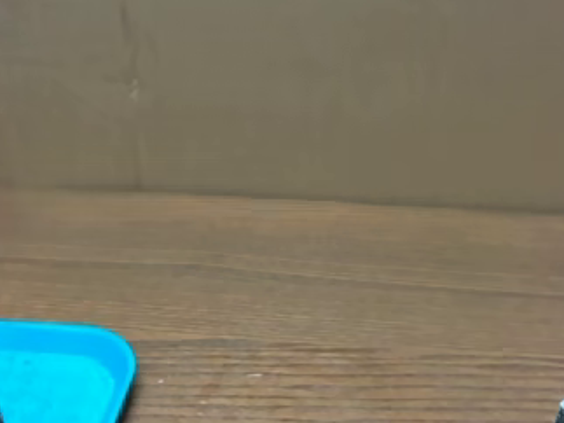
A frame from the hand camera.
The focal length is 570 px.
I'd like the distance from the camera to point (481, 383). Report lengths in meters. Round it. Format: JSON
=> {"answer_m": 0.37}
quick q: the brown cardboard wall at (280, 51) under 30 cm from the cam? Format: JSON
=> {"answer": false}
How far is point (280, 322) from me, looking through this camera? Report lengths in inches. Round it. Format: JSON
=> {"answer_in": 17}
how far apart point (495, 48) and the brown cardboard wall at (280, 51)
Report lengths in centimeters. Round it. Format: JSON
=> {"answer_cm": 20}
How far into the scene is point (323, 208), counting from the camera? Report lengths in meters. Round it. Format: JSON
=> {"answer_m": 0.61}
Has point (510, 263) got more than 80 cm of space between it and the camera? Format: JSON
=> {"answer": false}
